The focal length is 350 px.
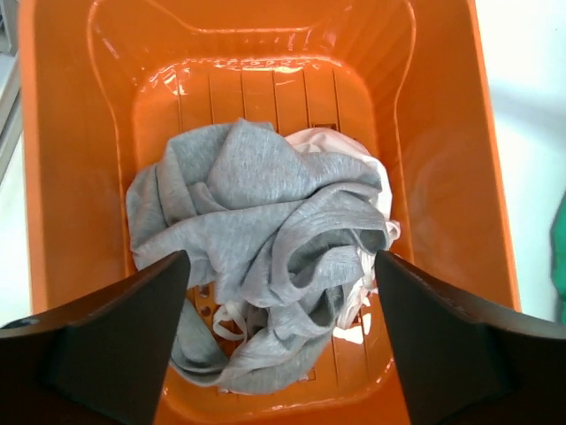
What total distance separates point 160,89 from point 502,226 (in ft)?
1.026

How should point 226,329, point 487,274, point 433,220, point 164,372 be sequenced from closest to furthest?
point 164,372, point 487,274, point 433,220, point 226,329

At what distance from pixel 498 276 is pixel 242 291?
0.168 m

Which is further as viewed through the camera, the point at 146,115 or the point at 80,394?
the point at 146,115

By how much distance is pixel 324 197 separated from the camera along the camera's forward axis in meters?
0.263

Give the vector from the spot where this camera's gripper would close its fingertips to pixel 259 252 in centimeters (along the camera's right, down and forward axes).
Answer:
(-1.6, 0.7, 9.4)

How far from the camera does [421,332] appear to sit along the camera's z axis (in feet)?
0.331

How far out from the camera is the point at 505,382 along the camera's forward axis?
6.2cm

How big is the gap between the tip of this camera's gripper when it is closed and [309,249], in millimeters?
111

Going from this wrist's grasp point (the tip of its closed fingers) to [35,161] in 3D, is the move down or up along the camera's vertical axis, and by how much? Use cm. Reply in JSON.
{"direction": "up", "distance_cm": 4.7}

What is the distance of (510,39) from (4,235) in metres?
0.603

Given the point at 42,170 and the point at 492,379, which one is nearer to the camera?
the point at 492,379

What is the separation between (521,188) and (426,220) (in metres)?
0.199

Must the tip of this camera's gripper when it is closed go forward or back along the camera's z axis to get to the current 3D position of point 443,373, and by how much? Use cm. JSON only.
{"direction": "back", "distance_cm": 6.3}

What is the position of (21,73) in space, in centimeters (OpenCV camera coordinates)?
(-14.1, -7.8, 18.4)

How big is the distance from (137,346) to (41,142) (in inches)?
5.75

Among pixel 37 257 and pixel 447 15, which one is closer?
pixel 37 257

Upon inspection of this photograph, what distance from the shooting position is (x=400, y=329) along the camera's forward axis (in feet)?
0.392

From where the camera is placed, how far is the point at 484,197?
0.225 meters

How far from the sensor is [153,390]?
0.111 m

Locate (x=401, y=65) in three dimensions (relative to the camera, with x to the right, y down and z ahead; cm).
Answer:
(10.1, -13.1, 29.8)

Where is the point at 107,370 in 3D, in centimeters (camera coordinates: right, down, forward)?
(-4.3, 3.7, 8.2)

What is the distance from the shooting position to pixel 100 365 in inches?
3.13

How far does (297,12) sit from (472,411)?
313 millimetres

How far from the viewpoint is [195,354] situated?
0.306 meters

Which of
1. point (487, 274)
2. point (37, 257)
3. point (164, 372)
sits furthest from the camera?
point (487, 274)

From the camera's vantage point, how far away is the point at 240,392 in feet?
1.000
